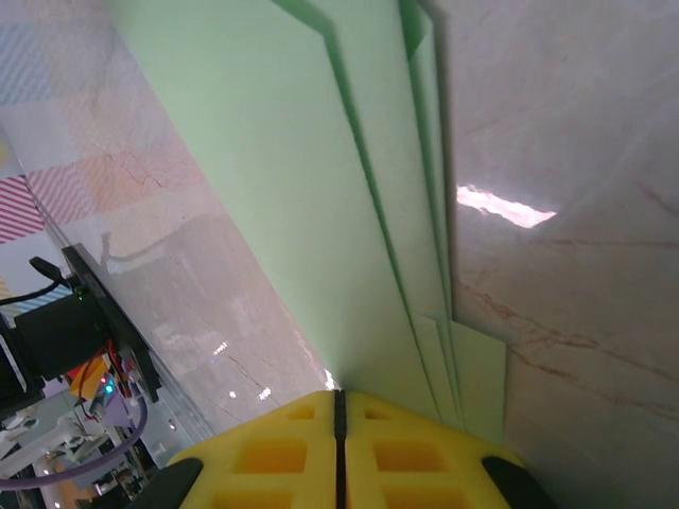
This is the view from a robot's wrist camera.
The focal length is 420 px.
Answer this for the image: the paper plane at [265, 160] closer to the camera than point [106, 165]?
yes
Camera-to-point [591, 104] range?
about 1.5 in
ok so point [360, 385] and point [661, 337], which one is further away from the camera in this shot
point [360, 385]
